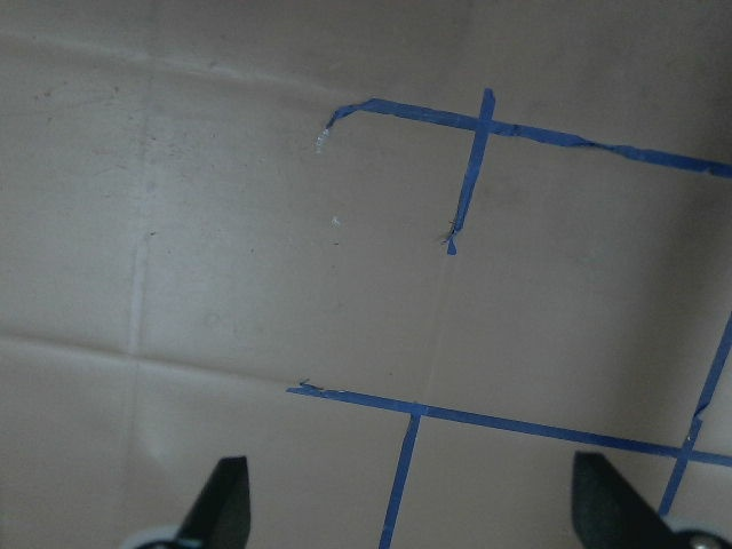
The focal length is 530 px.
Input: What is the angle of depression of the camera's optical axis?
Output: 76 deg.
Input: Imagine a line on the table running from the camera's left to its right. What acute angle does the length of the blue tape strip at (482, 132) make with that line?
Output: 78 deg.
